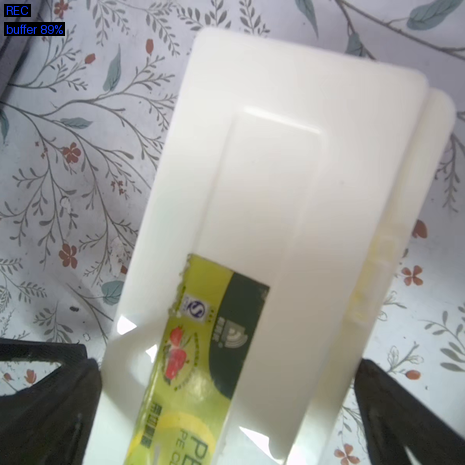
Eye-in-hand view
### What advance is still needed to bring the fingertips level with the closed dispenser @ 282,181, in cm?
2.0

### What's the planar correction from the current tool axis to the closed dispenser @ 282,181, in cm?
right: 1.7 / up: 6.2

